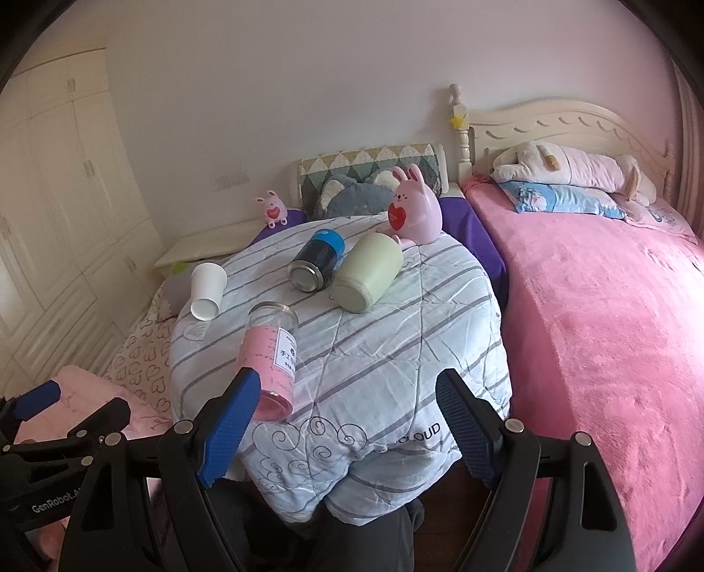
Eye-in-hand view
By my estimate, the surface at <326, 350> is 32.9cm from the camera.
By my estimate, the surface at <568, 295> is 49.0cm from the camera.
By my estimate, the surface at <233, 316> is 42.1cm from the camera.
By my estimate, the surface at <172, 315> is 125.3cm from the camera.
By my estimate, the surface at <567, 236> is 66.8cm from the camera.
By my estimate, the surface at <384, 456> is 28.7cm from the camera.
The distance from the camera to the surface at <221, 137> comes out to 128.6cm.
